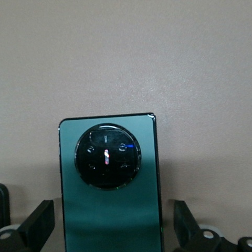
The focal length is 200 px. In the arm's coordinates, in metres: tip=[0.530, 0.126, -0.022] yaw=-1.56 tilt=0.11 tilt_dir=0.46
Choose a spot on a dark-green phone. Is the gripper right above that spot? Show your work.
Dark-green phone: at (110, 210)
Going straight down, the gripper lands at: (114, 205)
Error right in the image ≈ 0.001 m
Error up in the image ≈ 0.005 m, after correcting for the viewing angle (in raw pixels, the point is below the landing spot)
Image right, in the arm's axes = (cos(yaw), sin(yaw)) = (cos(-1.56), sin(-1.56)) = (0.011, -1.000)
Image up, in the arm's axes = (-sin(yaw), cos(yaw)) = (1.000, 0.011)
Move = error right × image right + error up × image up = 0.001 × (0.011, -1.000) + 0.005 × (1.000, 0.011) = (0.005, -0.001) m
Target = tip + move = (0.530, 0.126) + (0.005, -0.001) = (0.535, 0.125) m
Length of the move = √(0.005² + (-0.001)²) = 0.005 m
Lined up (within 0.02 m)? 0.005 < 0.02, so yes
